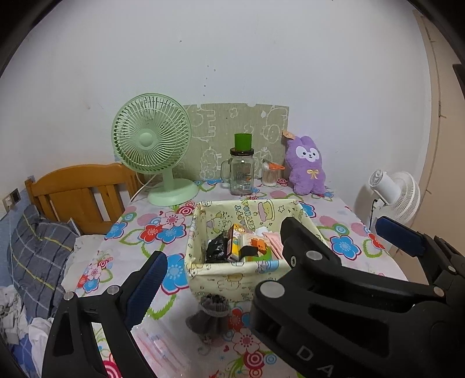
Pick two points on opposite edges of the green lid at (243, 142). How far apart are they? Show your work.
True size ≈ 5.2 cm
Endpoints: (243, 133), (243, 151)
Size in pixels = 151 - 133 = 18 px
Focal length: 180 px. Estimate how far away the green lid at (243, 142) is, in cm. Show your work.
Distance = focal length × true size / size in pixels = 180 × 5.2 / 18 = 52.0 cm
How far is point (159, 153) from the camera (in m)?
0.397
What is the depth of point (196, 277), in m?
0.200
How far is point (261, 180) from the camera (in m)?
0.670
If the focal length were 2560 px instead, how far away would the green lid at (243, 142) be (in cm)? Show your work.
Distance = focal length × true size / size in pixels = 2560 × 5.2 / 18 = 739.6 cm
